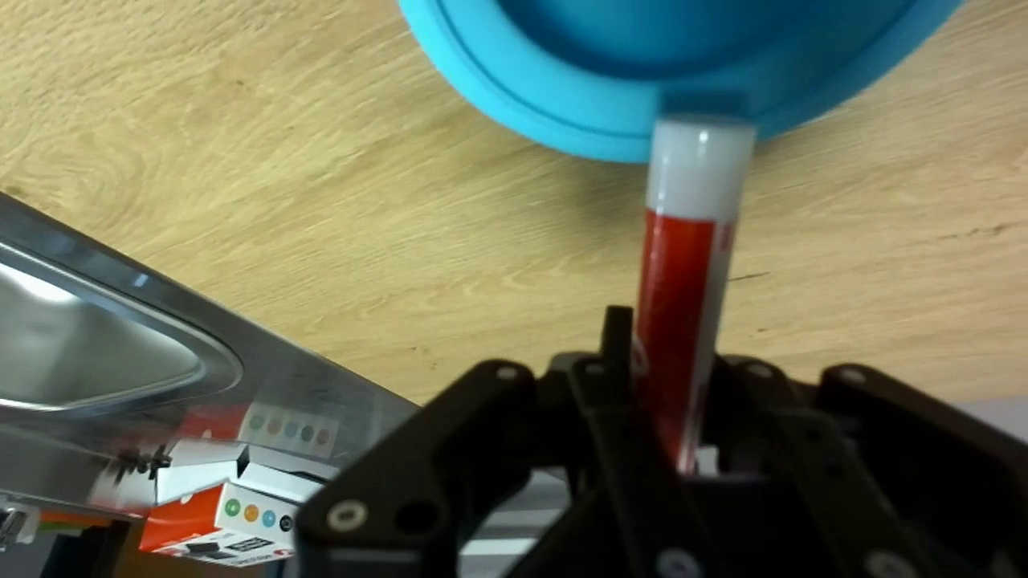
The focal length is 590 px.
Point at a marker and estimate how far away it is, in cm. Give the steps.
Position in the image: (679, 289)
Edge pixels: (640, 285), (722, 300)
Apparent size = √((722 − 640)² + (300 − 285)²) = 83 px
Real size ≈ 1.7 cm
Distance = focal length × real size ÷ apparent size = 590 × 1.7 ÷ 83 = 12.1 cm
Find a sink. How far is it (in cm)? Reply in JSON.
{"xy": [89, 338], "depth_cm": 41.6}
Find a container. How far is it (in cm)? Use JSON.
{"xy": [554, 104], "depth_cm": 13.0}
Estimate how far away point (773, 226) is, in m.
0.274
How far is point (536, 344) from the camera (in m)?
0.392
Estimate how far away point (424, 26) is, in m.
0.114
